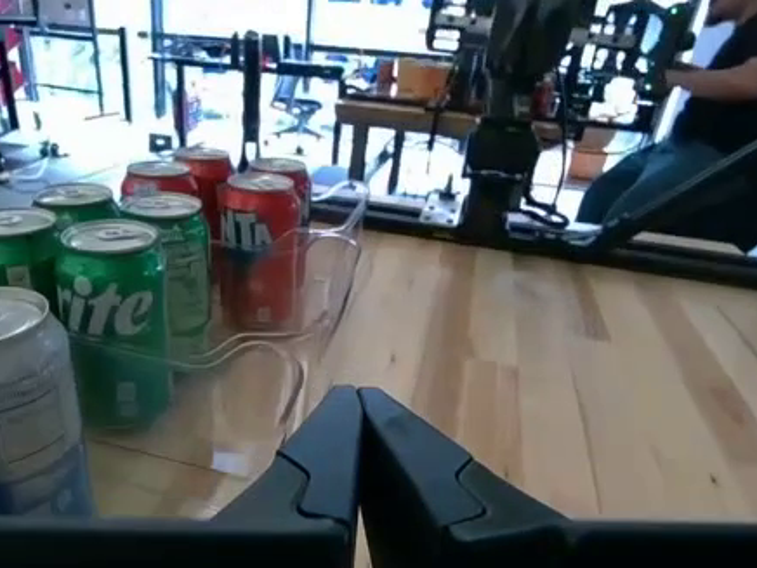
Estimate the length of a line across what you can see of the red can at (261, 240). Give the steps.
Real span ≈ 12.8 cm
Opposite edges: (261, 172), (261, 327)
Apparent span = 327 - 172 = 155 px
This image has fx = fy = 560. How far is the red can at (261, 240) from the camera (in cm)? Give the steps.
Depth = focal length * real span / apparent span = 560 * 12.8 / 155 = 46.2 cm
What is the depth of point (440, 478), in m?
0.07
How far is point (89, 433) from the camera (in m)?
0.34
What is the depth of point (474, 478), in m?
0.07
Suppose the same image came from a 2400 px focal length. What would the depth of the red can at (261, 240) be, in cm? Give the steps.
Depth = focal length * real span / apparent span = 2400 * 12.8 / 155 = 198.2 cm
